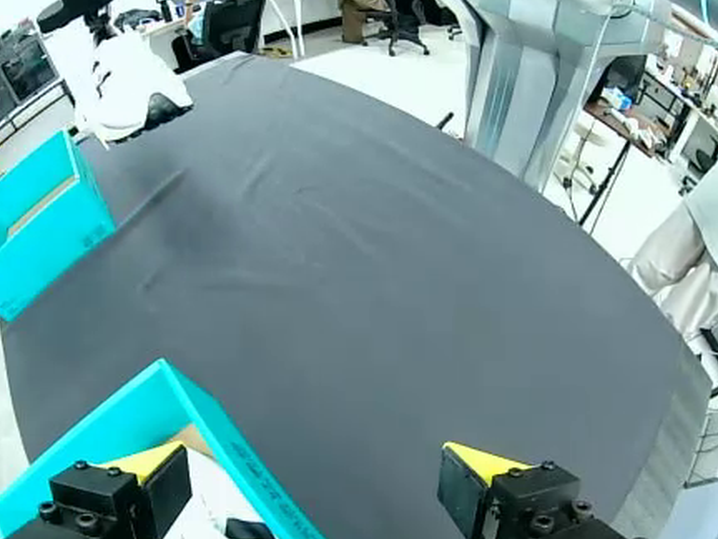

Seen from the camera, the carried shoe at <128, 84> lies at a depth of 266 mm.
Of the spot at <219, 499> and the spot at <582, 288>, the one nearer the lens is the spot at <219, 499>.
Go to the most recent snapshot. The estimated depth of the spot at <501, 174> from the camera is 642 mm.
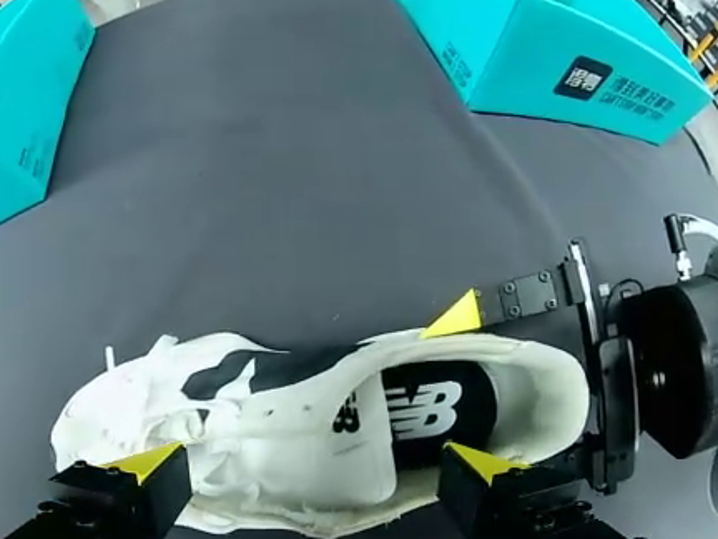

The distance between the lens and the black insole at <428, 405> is 177 mm.
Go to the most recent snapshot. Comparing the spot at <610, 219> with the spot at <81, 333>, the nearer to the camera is the spot at <81, 333>.
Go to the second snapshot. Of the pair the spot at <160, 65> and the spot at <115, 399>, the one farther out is the spot at <160, 65>.
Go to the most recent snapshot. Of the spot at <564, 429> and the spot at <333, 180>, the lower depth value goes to the spot at <564, 429>.
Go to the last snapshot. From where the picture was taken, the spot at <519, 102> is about 283 mm away.
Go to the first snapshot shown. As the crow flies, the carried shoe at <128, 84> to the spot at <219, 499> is 427 mm.
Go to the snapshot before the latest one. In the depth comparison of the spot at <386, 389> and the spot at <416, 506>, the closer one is the spot at <416, 506>.
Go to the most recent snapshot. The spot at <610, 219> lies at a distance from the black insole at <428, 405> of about 270 mm.
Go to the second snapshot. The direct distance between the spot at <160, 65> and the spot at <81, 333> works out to 280 mm.
